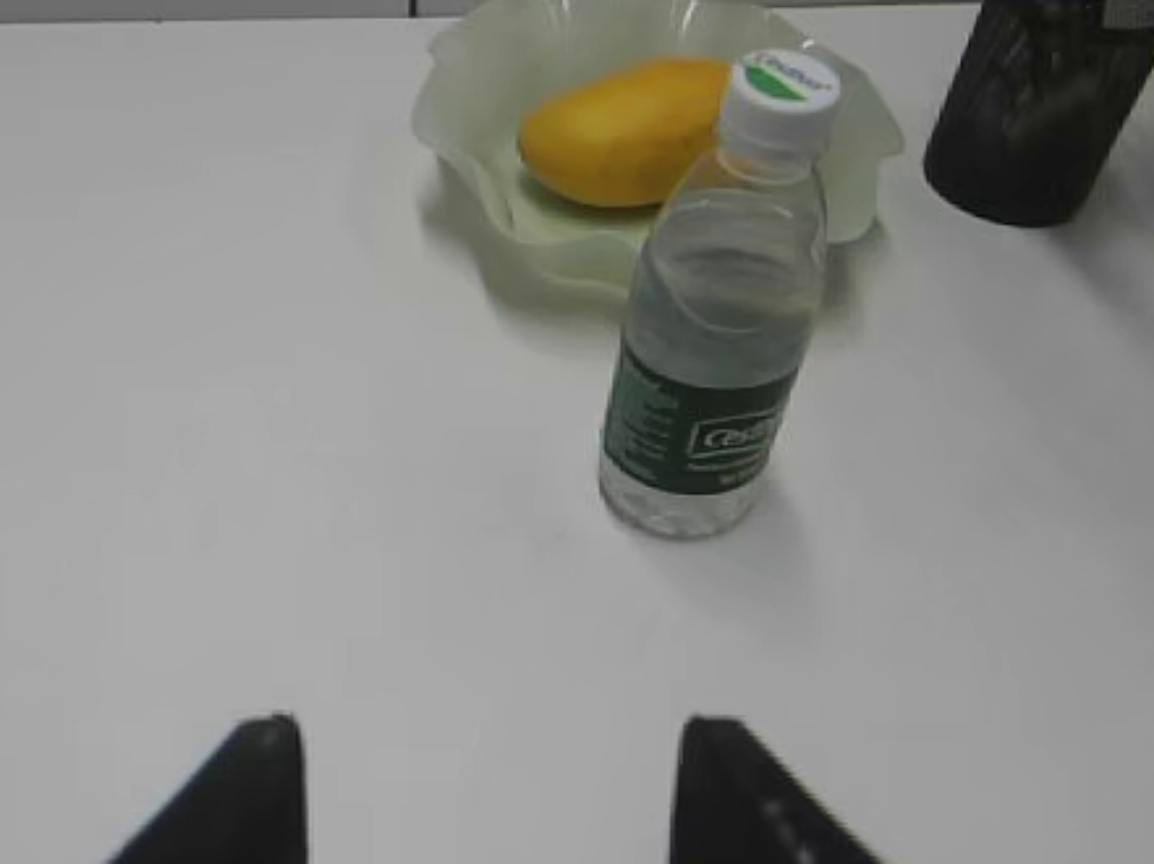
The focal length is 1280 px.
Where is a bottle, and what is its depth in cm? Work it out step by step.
Position in the image: (728, 278)
Edges: (637, 265), (812, 319)
Span in pixels = √((812 − 637)² + (319 − 265)²) = 183 px
Physical span ≈ 5.4 cm
Distance = focal length × physical span / span in pixels = 1280 × 5.4 / 183 = 37.8 cm
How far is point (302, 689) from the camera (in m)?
0.399
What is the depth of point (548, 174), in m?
0.555
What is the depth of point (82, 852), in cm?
35.9
